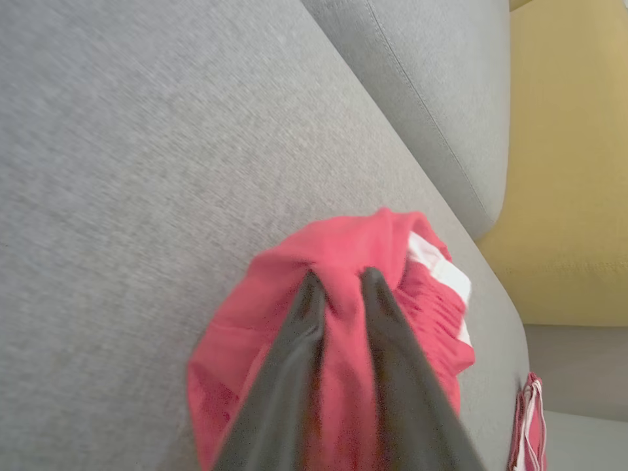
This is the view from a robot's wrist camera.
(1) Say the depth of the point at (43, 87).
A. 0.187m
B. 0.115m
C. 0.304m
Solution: B. 0.115m
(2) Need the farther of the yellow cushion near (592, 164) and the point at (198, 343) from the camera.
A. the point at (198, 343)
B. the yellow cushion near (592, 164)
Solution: B. the yellow cushion near (592, 164)
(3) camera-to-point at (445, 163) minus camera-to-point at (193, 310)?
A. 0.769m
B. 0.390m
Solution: B. 0.390m
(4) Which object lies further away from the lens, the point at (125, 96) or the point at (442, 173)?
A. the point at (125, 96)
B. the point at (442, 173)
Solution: B. the point at (442, 173)
